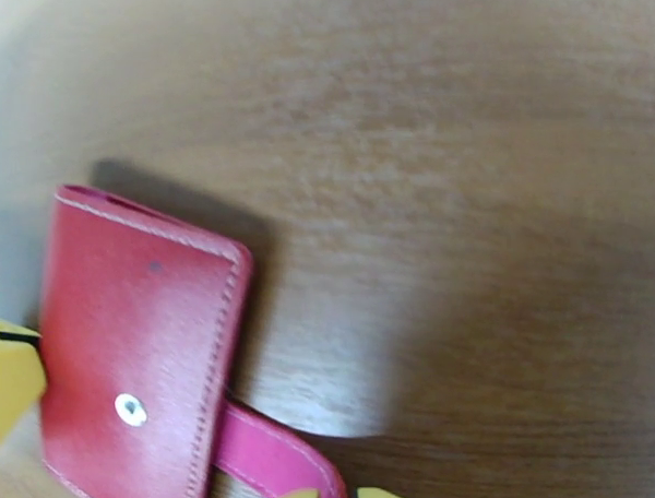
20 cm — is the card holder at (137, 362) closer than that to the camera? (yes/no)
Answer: Yes
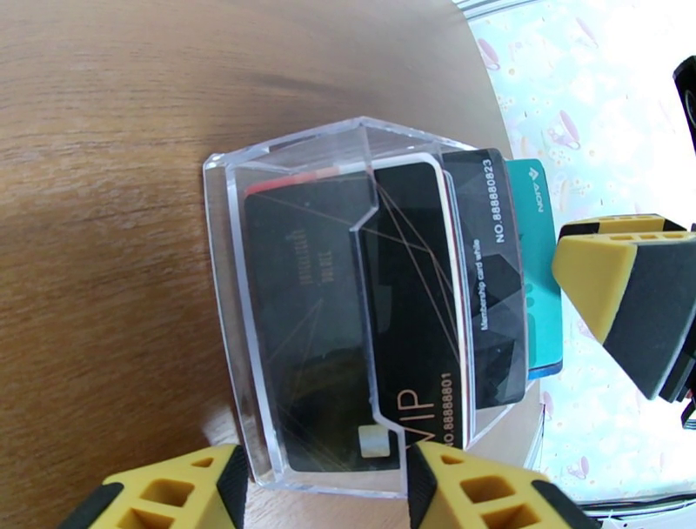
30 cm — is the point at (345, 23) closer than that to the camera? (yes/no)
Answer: Yes
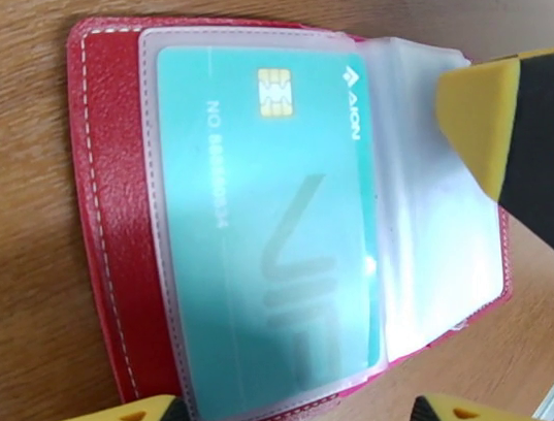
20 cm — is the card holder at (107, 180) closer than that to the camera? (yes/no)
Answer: Yes
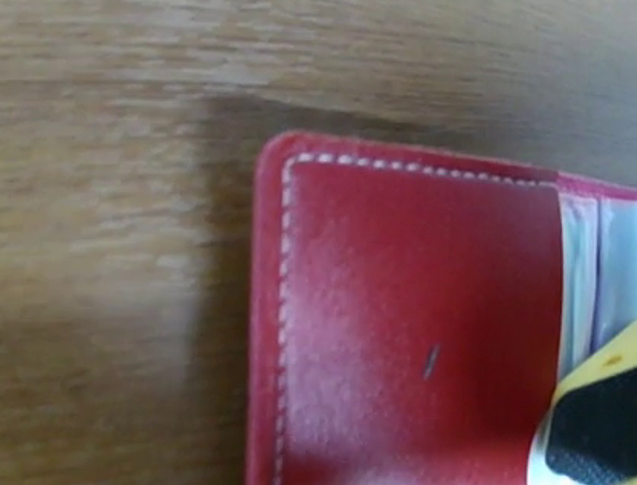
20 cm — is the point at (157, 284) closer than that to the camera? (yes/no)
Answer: Yes
